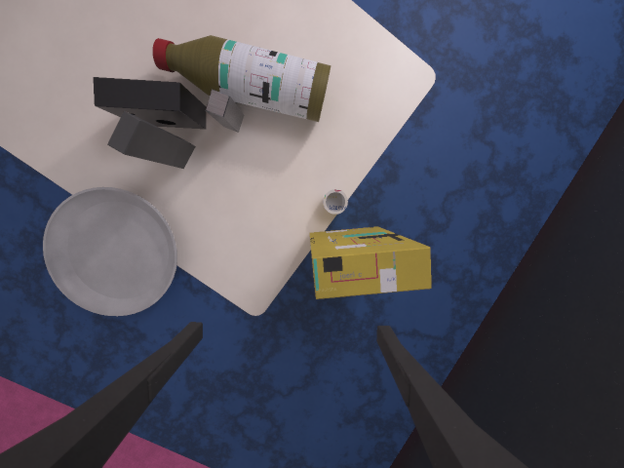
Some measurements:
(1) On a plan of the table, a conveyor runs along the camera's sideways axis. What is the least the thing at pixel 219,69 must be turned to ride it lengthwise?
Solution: 13 deg.
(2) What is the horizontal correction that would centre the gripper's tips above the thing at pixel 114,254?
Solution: 23.6 cm.
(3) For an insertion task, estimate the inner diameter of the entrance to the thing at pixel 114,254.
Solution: 15.8 cm.
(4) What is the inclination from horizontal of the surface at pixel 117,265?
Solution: 0 deg.
